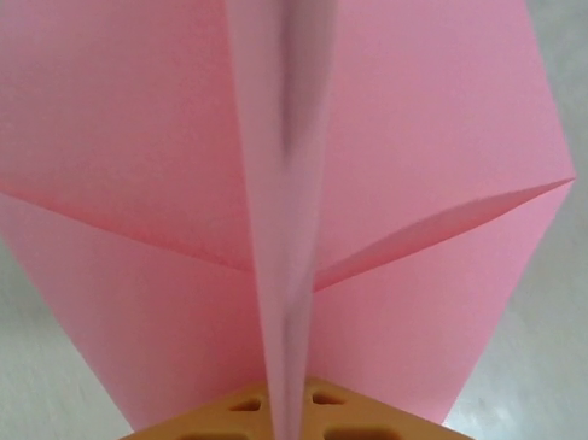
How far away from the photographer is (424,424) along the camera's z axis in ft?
0.232

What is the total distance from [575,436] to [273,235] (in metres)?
0.113

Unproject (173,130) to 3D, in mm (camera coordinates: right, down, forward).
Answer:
(-24, -18, 93)

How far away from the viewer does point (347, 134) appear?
9.6 centimetres

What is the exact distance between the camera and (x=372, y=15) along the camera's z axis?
9.6cm

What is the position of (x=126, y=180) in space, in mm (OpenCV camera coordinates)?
(-33, -8, 92)

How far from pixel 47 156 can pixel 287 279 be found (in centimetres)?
5.3

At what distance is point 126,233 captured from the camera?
91 mm

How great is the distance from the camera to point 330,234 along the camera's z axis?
9.4 centimetres

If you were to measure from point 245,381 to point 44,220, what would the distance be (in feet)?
0.171

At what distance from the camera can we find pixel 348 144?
0.313 ft

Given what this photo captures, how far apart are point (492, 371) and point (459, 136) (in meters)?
0.071

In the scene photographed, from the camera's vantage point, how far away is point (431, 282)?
0.095 m

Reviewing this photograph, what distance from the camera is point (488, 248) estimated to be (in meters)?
0.097

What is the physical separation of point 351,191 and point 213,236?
2.9 cm

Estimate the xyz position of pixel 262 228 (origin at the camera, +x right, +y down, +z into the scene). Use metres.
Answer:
(-0.006, 0.002, 0.093)

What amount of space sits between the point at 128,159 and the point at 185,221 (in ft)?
0.055

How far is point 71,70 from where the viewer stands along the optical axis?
0.305 feet
